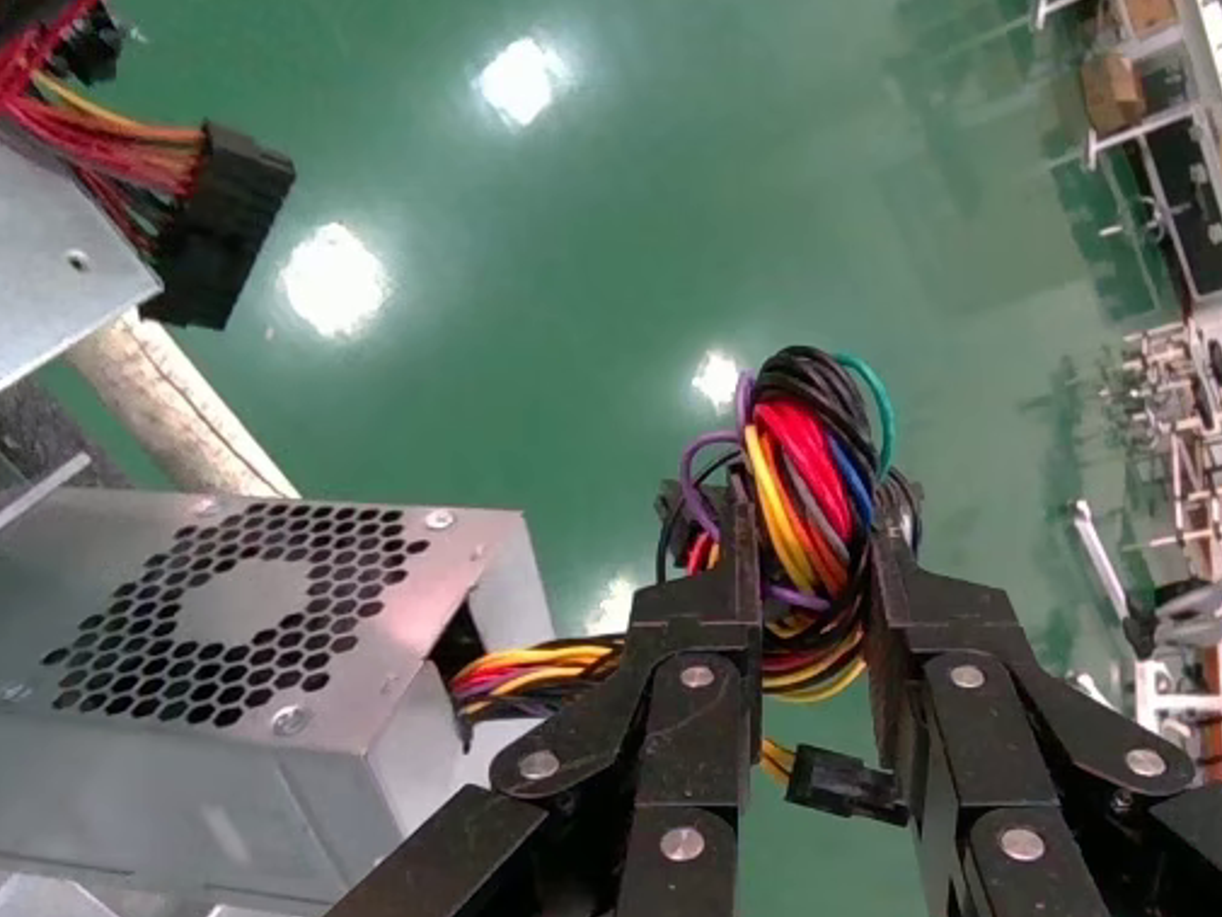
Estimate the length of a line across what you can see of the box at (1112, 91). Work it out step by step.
Actual size ~ 31.7 cm
Edge pixels: (1105, 54), (1120, 130)
Size in the image = sqrt((1120 - 1105)**2 + (130 - 54)**2) = 77 px
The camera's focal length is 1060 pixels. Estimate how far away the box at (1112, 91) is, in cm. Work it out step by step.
Distance from the camera = focal length * actual size / size in the image = 1060 * 31.7 / 77 = 436.4 cm
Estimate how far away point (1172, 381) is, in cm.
427.5
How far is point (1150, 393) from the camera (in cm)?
426.9
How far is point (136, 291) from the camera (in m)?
0.212
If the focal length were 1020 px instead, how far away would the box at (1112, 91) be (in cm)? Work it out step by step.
Distance from the camera = focal length * actual size / size in the image = 1020 * 31.7 / 77 = 419.9 cm
